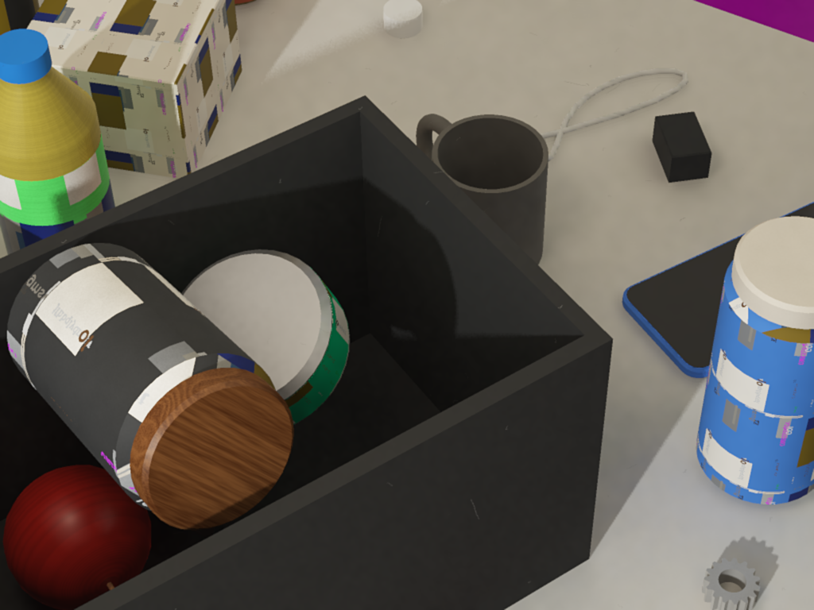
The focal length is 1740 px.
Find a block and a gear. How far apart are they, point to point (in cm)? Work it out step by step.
Block: at (681, 147), depth: about 106.6 cm
Gear: at (734, 577), depth: about 87.4 cm
Difference in the image plane: about 23.4 cm
Depth difference = 106.6 - 87.4 = 19.2 cm
Distance = sqrt(difference in the image plane^2 + depth difference^2) = sqrt(23.4^2 + 19.2^2) = 30.3 cm
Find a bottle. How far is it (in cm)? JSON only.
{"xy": [45, 145], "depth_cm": 93.1}
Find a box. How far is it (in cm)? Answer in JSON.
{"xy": [148, 73], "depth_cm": 103.3}
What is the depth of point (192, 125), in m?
1.07
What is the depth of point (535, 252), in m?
1.02
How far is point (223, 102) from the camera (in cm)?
112.6
